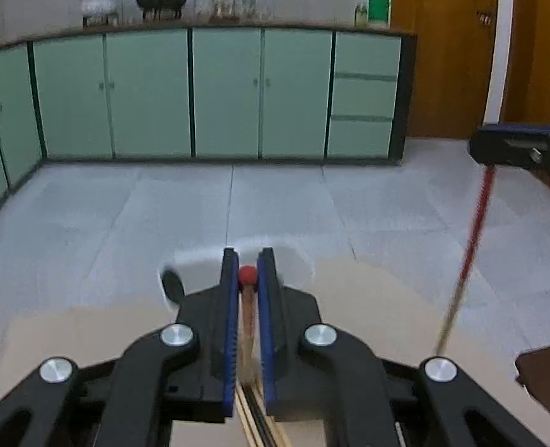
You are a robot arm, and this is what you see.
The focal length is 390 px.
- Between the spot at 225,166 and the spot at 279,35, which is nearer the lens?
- the spot at 279,35
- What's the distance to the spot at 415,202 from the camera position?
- 1.87 metres
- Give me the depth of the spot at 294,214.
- 1.73 metres
